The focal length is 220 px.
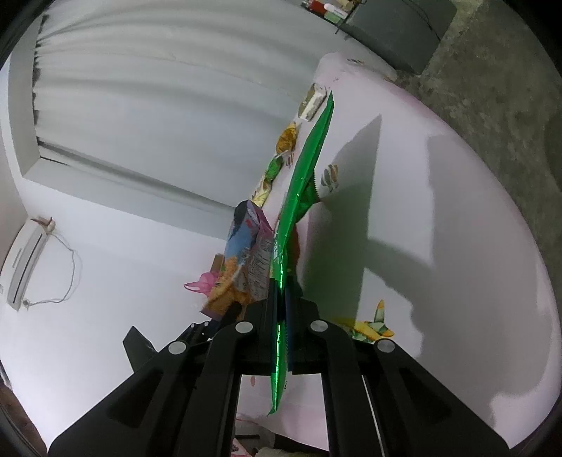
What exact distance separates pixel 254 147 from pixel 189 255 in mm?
899

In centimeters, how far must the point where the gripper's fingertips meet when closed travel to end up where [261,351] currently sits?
5.9

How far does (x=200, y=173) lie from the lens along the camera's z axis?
3.902 ft

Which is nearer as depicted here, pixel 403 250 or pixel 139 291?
pixel 403 250

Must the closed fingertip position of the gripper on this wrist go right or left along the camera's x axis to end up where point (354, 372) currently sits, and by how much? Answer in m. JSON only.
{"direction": "right", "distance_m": 0.023}

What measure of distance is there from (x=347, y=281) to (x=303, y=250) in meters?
0.11

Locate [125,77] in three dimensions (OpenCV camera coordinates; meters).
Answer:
(-0.795, -0.800, 0.679)

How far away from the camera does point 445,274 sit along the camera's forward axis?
97 millimetres

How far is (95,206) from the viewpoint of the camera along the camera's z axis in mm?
1068

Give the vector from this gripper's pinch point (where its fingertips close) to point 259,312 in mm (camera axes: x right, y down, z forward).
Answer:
(-10, 0, -34)

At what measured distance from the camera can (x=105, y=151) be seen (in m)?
0.97

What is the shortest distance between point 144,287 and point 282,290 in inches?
67.12

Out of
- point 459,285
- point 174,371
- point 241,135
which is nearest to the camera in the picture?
point 174,371

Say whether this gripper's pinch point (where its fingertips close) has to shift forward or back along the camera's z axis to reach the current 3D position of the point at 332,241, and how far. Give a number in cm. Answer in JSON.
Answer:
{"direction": "forward", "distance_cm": 9.9}

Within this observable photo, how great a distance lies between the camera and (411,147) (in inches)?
5.74

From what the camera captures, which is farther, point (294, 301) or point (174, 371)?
point (294, 301)

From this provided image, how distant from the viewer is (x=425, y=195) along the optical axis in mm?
125

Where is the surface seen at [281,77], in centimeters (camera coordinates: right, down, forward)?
(1.3, -70.2, 80.2)

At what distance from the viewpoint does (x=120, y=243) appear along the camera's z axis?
4.304ft

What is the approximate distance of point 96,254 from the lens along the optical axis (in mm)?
1271

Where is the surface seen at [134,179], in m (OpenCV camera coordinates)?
(-0.980, -0.353, 1.193)

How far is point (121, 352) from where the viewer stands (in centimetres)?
111.4

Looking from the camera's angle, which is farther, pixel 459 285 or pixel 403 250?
pixel 403 250

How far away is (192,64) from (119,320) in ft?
5.70

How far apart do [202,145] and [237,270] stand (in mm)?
1010

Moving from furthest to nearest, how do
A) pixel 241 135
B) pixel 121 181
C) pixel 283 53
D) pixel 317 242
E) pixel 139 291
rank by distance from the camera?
1. pixel 139 291
2. pixel 121 181
3. pixel 241 135
4. pixel 283 53
5. pixel 317 242

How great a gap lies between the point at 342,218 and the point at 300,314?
5.87 inches
